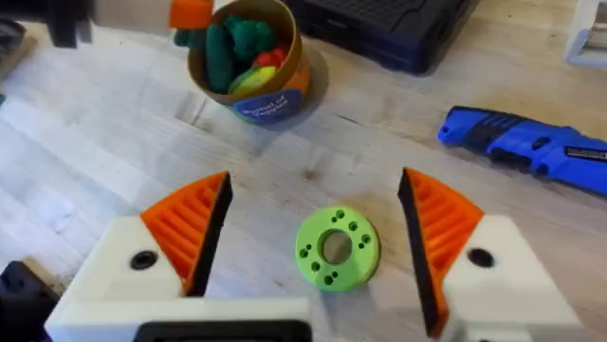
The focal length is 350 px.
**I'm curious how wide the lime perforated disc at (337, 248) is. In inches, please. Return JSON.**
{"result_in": 3.5}

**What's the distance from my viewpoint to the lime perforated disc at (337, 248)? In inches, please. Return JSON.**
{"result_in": 14.9}

